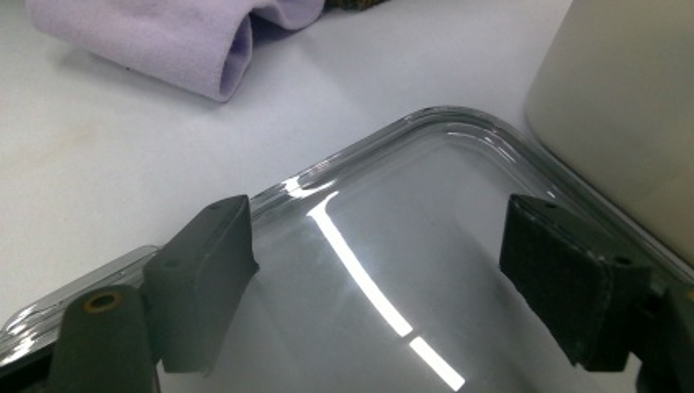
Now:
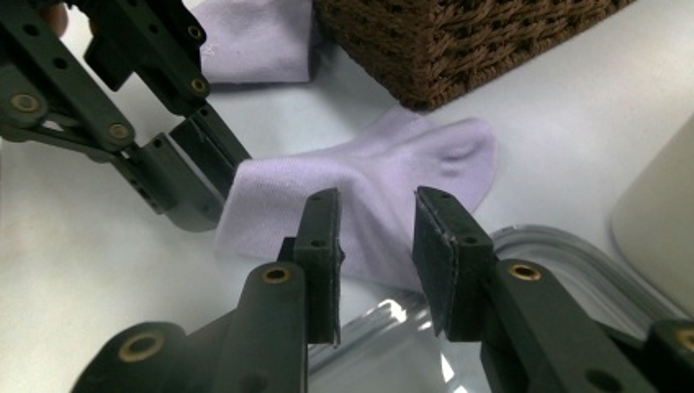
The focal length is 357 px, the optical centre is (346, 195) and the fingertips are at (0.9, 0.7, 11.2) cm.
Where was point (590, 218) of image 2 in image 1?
[507, 104]
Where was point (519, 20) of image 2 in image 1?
out of view
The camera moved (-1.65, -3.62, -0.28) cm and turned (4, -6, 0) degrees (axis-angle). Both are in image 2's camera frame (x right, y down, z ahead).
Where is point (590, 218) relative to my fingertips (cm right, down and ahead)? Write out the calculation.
In image 1: (507, 104)
Lens distortion: small
Corrected for the turn = (507, 104) rotated by (-4, 6, 0) degrees = (551, 126)
Parallax in y = 126 − 218 = -92 px
Pixels from centre = 126 − 195 = -69 px
Depth = (focal length × move down − pixels from centre × move ahead) ÷ parallax = (357 × (-3.62) − (-69) × (-0.28)) ÷ (-92) = (-1292.34 − 19.32) ÷ (-92) = -1311.66 ÷ (-92) = 14.3 cm
Right of the camera = (x − centre x) × depth ÷ focal length = (590 − 346) × 14.3 ÷ 357 = 9.8 cm
Down from the camera = (y − centre y) × depth ÷ focal length = (218 − 195) × 14.3 ÷ 357 = 0.9 cm
From the fingertips = (right, down, depth) − fingertips = (9.8, 0.9, 14.3) − (0.9, 0.7, 11.2) = (8.9, 0.2, 3.1) cm
If I closed now, would that point be between the fingertips? no
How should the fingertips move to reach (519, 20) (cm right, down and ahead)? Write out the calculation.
In image 1: out of view, so can't triangulate
Depth ≈ 16.8 cm
Right of the camera = (x − centre x) × depth ÷ focal length = (519 − 346) × 16.8 ÷ 357 = 8.1 cm
Down from the camera = (y − centre y) × depth ÷ focal length = (20 − 195) × 16.8 ÷ 357 = -8.2 cm
From the fingertips = (right, down, depth) − fingertips = (8.1, -8.2, 16.8) − (0.9, 0.7, 11.2) = (7.2, -8.9, 5.6) cm
If I closed now, would that point be between the fingertips? no
